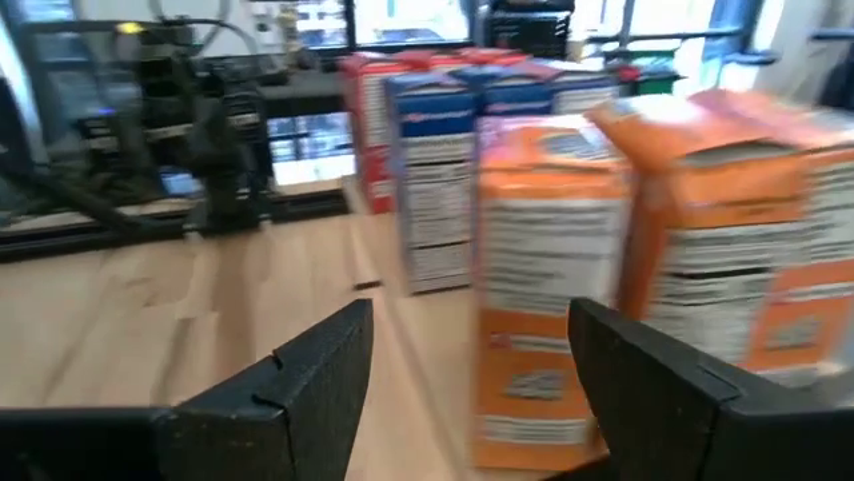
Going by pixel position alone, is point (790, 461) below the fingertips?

Yes.

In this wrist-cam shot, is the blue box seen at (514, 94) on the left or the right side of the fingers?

Relative to my fingers, the blue box seen at (514, 94) is on my right.

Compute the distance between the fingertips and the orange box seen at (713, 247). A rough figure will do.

The straight-line distance between the gripper tips and the orange box seen at (713, 247) is 69 mm.

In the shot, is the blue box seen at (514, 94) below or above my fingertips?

The blue box seen at (514, 94) appears above the fingertips in the shot.

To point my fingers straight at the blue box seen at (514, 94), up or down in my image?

In image space, the end effector points at the blue box seen at (514, 94) after moving up.

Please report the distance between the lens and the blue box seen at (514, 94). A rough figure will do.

The camera is separated from the blue box seen at (514, 94) by 234 mm.

